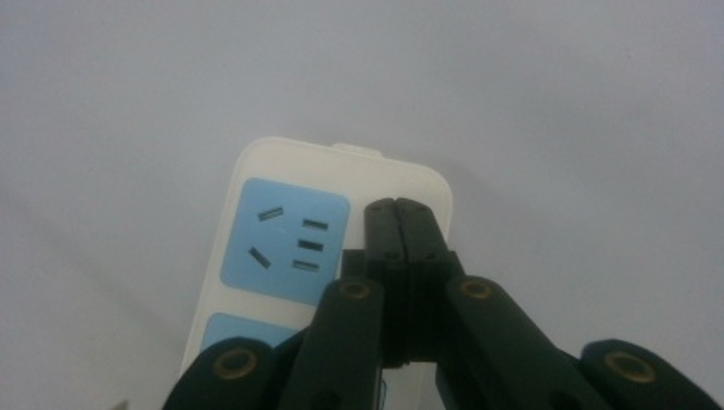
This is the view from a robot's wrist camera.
**Question:** For the end socket at column 286, row 241 and point column 123, row 146, which is farther from the camera?
**Answer:** Point column 123, row 146

**Question:** 40 cm — is point column 89, row 110 closer than that to the camera? Yes or no?
**Answer:** Yes

**Question:** Point column 178, row 294 is less than 8 cm from camera, true? Yes or no?
**Answer:** No

